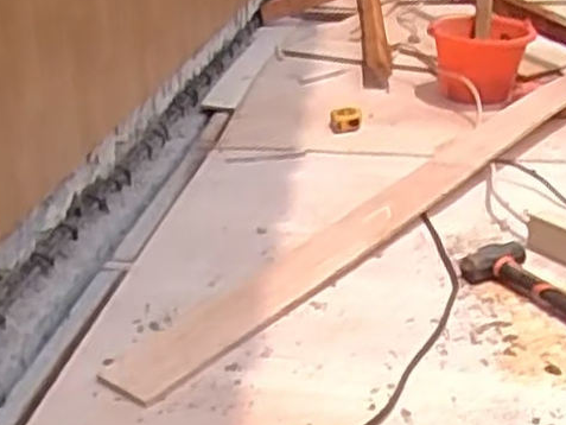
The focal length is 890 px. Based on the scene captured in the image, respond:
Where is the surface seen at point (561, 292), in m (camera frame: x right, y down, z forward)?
(0.386, 0.111, 1.217)

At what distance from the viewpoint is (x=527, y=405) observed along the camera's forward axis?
1011 millimetres

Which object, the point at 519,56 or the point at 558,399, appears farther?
the point at 519,56

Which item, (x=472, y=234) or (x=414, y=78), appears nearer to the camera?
(x=472, y=234)

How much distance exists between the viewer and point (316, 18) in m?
2.615

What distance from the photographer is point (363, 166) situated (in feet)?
5.283

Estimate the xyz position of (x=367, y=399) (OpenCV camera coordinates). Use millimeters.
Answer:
(97, 216, 1023)

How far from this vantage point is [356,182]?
153.5 cm

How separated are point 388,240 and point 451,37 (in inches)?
26.87

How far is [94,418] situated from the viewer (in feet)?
3.229

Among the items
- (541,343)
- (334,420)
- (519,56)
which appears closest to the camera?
(334,420)

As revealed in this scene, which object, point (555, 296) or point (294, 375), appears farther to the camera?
point (555, 296)

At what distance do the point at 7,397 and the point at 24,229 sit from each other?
203 millimetres

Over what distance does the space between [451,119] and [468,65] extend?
4.82 inches

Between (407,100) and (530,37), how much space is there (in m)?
0.313

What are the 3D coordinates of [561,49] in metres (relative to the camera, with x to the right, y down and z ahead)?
(0.664, -0.388, 2.085)

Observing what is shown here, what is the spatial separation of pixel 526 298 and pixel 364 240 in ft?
0.839

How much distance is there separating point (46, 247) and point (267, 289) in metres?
0.332

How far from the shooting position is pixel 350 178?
1.550 meters

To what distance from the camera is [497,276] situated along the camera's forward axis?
4.088 ft

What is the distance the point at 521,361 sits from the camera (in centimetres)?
108.7

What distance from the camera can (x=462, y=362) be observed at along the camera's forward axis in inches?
42.72

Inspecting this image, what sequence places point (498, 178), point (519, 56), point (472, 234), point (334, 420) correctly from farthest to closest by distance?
point (519, 56) > point (498, 178) > point (472, 234) > point (334, 420)
